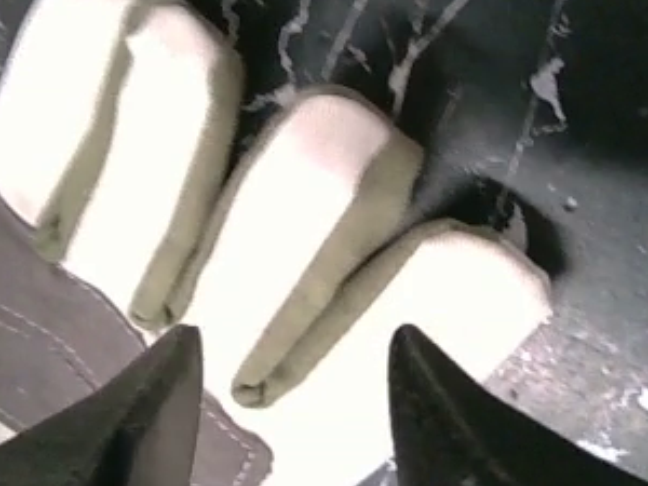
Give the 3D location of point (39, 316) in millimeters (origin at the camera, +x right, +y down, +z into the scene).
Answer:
(-81, 21, 240)

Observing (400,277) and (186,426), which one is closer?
(186,426)

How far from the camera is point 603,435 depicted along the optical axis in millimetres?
190

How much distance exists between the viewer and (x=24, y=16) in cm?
21.3

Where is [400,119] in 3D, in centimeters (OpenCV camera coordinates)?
(1.6, -2.7, 18.3)

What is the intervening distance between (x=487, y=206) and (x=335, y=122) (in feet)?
0.129

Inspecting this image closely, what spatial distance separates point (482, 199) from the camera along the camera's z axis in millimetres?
182

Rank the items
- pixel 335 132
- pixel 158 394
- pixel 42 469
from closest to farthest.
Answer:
pixel 42 469 → pixel 158 394 → pixel 335 132

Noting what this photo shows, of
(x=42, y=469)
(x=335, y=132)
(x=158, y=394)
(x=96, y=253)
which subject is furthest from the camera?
(x=96, y=253)

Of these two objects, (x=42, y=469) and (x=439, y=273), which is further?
(x=439, y=273)

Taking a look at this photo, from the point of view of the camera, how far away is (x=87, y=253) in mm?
216

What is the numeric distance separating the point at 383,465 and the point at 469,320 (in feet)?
0.192

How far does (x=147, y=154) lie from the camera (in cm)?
19.4

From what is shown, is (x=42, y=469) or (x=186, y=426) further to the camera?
(x=186, y=426)

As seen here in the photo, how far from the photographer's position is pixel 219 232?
0.194m

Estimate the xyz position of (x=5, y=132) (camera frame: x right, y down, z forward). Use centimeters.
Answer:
(-8.2, -2.8, 21.5)

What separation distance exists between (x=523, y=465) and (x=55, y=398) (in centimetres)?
19.6

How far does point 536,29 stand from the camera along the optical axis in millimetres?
164

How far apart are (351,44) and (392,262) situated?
4.8 cm

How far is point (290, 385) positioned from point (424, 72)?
0.270 ft

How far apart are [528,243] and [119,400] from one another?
106mm

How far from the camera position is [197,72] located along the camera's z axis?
17.6 cm

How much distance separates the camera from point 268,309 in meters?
0.199
